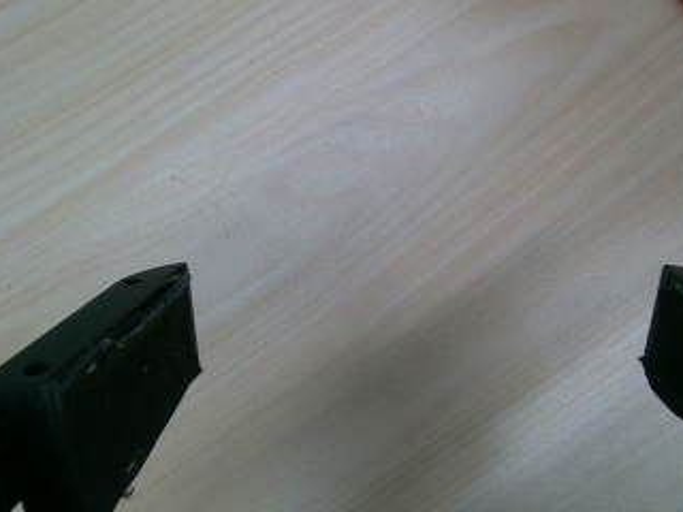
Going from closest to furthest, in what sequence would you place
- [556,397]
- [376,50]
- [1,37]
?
1. [556,397]
2. [376,50]
3. [1,37]

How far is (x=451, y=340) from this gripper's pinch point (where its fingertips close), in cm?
3.6

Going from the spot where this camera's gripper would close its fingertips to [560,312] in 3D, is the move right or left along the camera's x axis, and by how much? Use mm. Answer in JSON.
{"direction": "right", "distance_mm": 48}

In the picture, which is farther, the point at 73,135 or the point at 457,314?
the point at 73,135

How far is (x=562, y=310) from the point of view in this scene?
135mm

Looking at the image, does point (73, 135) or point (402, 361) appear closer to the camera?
point (402, 361)

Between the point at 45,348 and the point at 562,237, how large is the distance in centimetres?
13.1

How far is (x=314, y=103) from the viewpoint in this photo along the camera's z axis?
155 mm

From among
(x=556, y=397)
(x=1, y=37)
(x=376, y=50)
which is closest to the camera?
(x=556, y=397)

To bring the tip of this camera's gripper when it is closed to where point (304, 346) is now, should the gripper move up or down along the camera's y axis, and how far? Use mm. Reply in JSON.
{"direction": "down", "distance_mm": 21}

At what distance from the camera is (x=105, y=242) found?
0.522 feet

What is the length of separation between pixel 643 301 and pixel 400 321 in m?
0.074

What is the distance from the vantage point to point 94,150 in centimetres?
16.4

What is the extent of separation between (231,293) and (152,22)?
0.332ft

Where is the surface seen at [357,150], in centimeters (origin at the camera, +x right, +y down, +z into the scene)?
(0.6, -3.4, 15.1)

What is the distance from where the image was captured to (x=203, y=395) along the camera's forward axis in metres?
0.148

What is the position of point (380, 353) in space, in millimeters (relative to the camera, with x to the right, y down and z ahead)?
(12, 30, 142)

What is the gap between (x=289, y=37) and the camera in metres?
0.160

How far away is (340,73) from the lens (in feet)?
0.510

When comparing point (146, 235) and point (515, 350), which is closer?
point (515, 350)

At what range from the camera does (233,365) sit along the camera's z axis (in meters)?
0.148

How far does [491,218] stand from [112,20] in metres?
0.150

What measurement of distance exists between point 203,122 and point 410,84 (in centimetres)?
7.1

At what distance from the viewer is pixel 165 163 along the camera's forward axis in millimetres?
160

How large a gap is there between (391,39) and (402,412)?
0.398ft

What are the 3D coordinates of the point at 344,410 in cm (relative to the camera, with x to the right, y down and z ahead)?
(0.1, 4.7, 14.1)

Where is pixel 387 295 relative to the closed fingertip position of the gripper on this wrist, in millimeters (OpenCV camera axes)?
(-4, 5, 31)
